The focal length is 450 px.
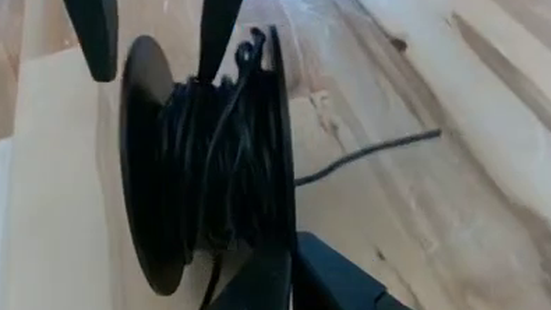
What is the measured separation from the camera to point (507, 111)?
0.17 metres

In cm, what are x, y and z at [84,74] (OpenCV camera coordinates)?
(-9.0, -3.7, 20.7)

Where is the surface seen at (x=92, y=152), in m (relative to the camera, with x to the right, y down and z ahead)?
(-0.073, -0.001, 0.175)

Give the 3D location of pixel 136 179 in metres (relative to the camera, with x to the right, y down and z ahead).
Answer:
(-0.034, 0.006, 0.109)

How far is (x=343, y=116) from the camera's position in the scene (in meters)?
0.17

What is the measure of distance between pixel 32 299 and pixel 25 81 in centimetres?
11.6

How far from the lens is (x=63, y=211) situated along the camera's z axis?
15.8 cm

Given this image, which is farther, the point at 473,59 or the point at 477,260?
the point at 473,59

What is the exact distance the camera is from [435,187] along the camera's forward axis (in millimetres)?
151

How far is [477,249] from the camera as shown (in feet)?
0.45

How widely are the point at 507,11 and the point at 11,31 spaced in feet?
0.80

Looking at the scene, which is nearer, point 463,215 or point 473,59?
point 463,215

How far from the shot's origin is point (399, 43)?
7.83 inches

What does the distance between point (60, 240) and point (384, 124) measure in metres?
0.12

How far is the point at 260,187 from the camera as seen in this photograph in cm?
11.4

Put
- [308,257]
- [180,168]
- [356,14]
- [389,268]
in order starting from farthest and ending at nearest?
[356,14] > [389,268] > [180,168] > [308,257]

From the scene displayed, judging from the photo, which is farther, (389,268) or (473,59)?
(473,59)

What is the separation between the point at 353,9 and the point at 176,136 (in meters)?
0.14

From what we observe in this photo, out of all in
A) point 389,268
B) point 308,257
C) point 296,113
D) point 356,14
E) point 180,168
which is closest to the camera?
point 308,257

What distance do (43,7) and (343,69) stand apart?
0.18 m

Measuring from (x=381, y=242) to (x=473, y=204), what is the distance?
32 mm

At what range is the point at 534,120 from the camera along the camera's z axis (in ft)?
0.54

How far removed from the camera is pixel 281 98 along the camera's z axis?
118 millimetres
